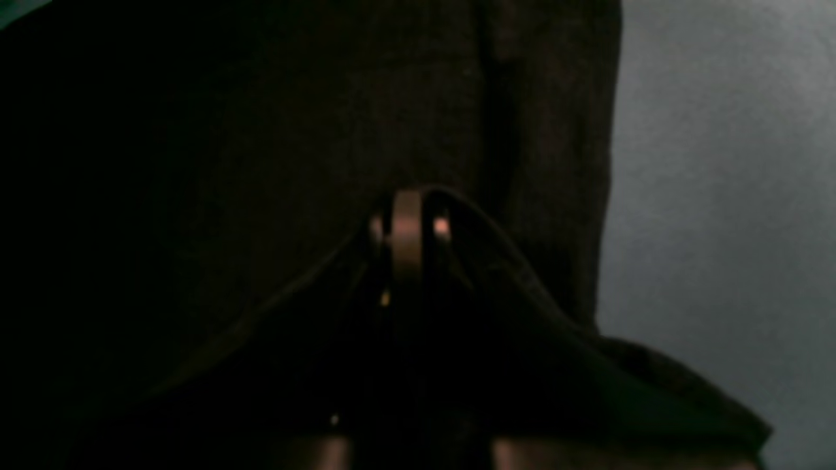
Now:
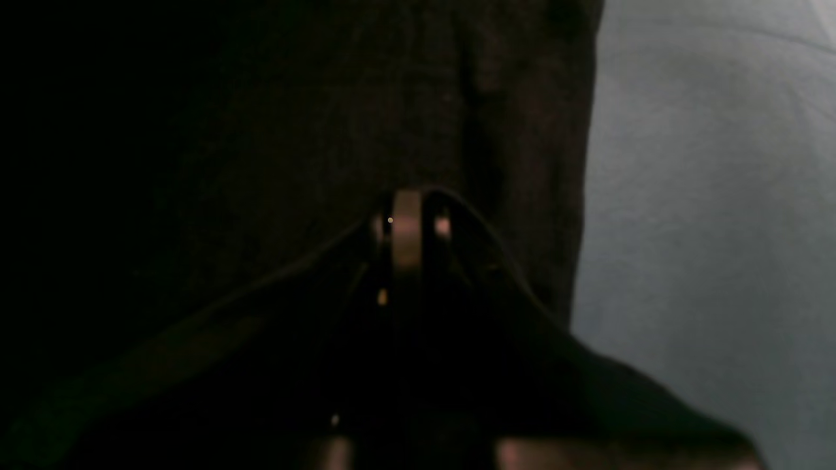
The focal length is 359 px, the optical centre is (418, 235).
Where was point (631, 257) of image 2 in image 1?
[666, 212]
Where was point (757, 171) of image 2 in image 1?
[805, 116]
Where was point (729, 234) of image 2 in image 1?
[775, 183]
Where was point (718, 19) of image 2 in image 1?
out of view
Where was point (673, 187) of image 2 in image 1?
[709, 139]
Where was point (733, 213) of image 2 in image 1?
[778, 161]
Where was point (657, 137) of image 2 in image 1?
[690, 89]
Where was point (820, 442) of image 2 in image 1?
out of view
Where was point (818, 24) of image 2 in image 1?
out of view
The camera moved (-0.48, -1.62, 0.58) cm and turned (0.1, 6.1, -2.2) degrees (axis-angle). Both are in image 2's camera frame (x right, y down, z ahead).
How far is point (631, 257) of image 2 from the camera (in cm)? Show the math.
Same point in image 1: (666, 212)
Lens distortion: small
Corrected for the turn = (666, 212) rotated by (-0.1, -6.1, 2.2) degrees = (614, 222)
Parallax in y = 222 - 257 = -35 px
Pixels from centre = 222 - 235 = -13 px
Depth = (focal length * move down - pixels from centre * move ahead) / parallax = (359 * (-1.62) - (-13) * 0.58) / (-35) = (-581.58 - (-7.54)) / (-35) = -574.04 / (-35) = 16.4 cm
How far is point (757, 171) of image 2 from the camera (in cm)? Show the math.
Same point in image 1: (805, 116)
Lens distortion: too large to triangulate
Depth ~ 17.4 cm
